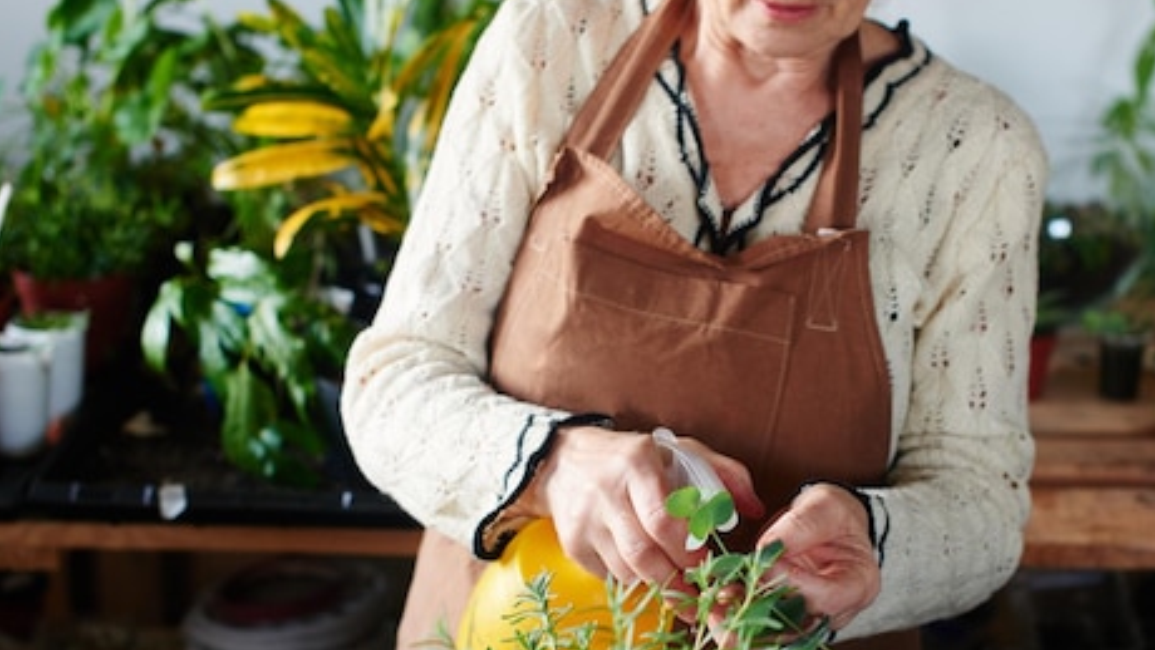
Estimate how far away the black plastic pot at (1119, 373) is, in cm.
281.1
